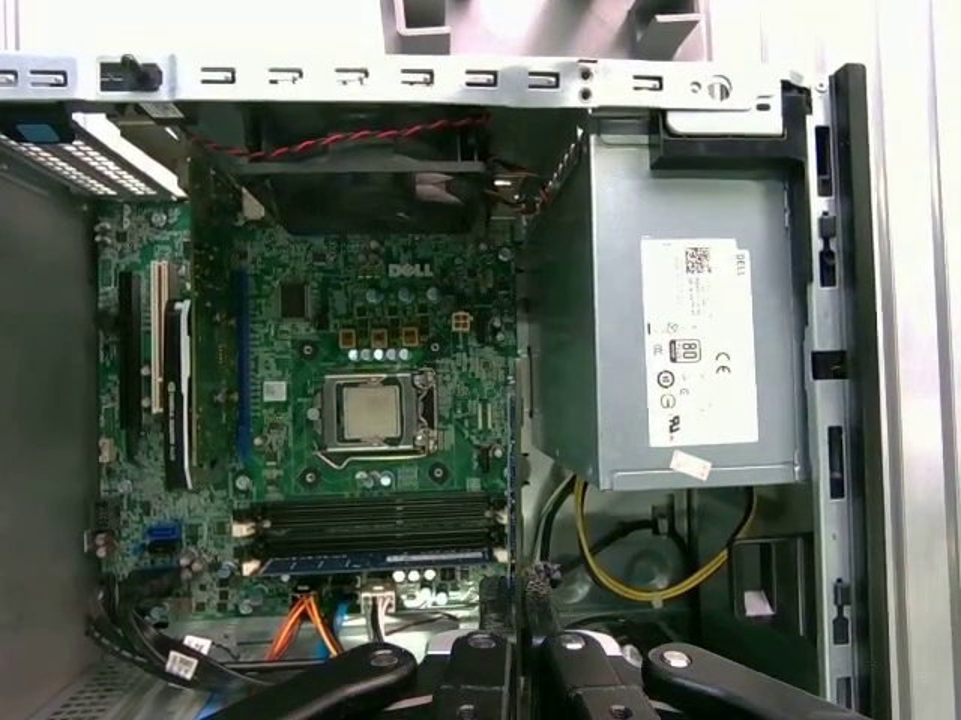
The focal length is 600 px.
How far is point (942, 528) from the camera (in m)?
0.40
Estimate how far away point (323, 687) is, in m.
0.09
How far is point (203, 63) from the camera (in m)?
0.20
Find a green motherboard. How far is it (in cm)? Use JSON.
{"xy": [349, 359], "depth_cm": 35.3}
